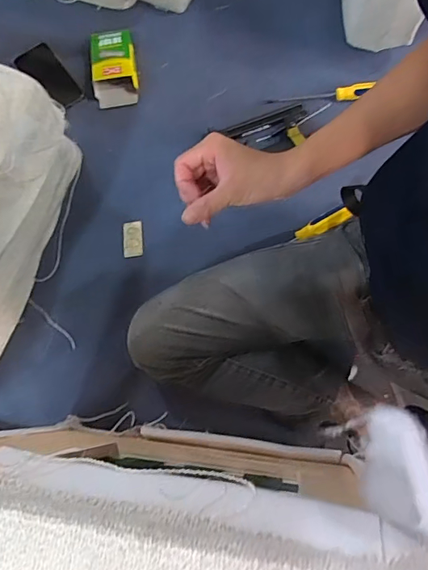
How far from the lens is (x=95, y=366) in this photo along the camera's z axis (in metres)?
0.764

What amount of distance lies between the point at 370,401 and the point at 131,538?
1.563 ft

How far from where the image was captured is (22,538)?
0.273m

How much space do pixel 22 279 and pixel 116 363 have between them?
210 mm

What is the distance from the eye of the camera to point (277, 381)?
0.636 m

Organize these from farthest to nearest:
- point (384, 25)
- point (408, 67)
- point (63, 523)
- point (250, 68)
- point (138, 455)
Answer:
point (250, 68) → point (384, 25) → point (138, 455) → point (408, 67) → point (63, 523)

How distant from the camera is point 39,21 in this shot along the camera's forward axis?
0.921 meters

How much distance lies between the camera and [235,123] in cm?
79.5

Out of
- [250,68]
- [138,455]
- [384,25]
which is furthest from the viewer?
[250,68]

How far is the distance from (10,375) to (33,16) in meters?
0.726

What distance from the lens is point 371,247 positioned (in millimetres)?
539

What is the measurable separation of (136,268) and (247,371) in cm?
27.4

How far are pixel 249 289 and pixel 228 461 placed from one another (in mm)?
218

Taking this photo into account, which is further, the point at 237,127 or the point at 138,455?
the point at 237,127

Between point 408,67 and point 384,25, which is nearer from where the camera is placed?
point 408,67

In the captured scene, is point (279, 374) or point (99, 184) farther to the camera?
point (99, 184)

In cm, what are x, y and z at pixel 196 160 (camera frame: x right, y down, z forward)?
(-1.8, -13.1, 46.5)

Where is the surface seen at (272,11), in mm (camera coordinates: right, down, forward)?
(119, -562, 865)

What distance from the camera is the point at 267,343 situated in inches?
25.76

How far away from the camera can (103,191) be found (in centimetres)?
82.6

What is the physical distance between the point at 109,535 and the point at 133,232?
58.5cm

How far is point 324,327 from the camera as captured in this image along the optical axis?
62.7cm

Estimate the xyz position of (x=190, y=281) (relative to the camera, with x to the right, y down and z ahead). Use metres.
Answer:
(-0.031, -0.007, 0.657)
